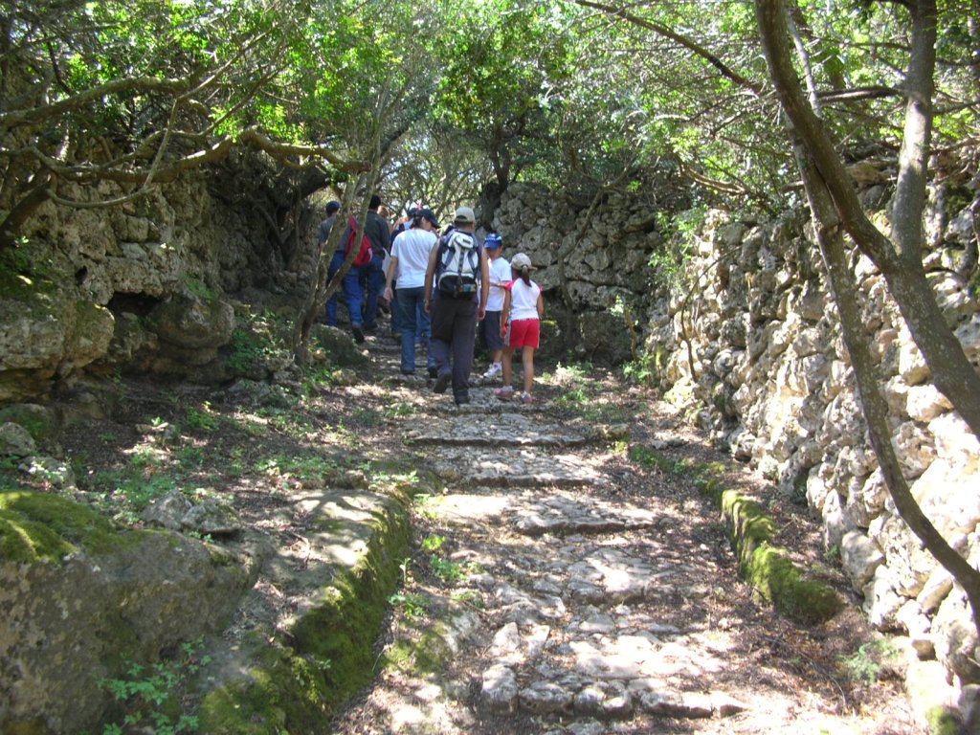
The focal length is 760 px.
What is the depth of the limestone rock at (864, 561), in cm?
399.8
